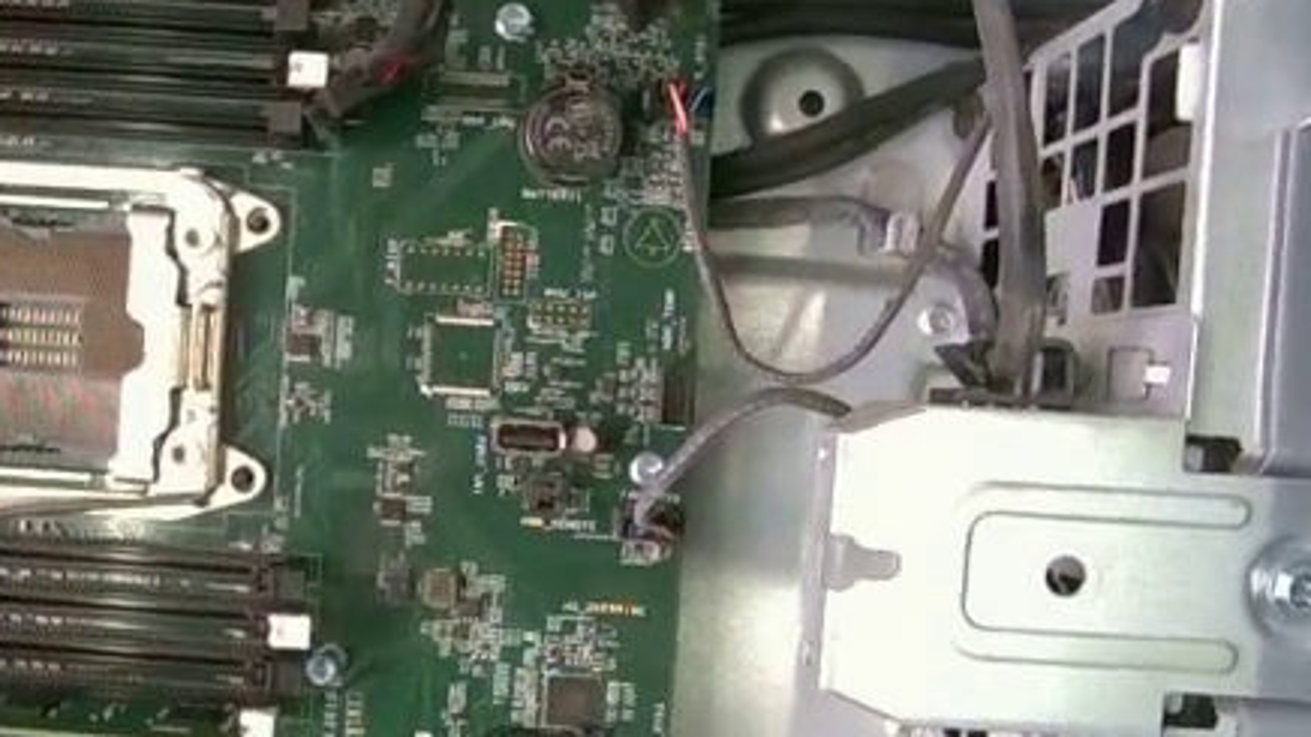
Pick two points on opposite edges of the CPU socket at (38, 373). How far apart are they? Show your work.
Actual span ~ 7.2 cm
Endpoints: (31, 496), (50, 166)
Span in the image = sqrt((50 - 31)**2 + (496 - 166)**2) = 331 px
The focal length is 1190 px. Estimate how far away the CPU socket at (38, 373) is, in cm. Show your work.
Depth = focal length * actual span / span in the image = 1190 * 7.2 / 331 = 25.9 cm
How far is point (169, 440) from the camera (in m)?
0.255
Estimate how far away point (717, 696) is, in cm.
27.2
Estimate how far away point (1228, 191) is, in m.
0.181
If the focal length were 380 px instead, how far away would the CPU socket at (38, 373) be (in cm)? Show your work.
Depth = focal length * actual span / span in the image = 380 * 7.2 / 331 = 8.3 cm
